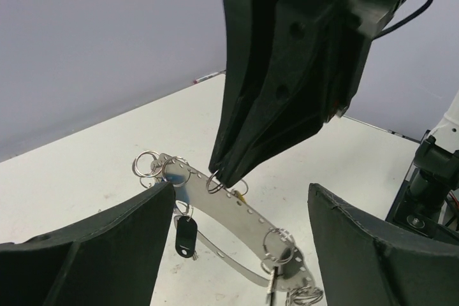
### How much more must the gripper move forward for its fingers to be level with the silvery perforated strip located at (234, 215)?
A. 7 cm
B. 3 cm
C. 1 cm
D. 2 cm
C. 1 cm

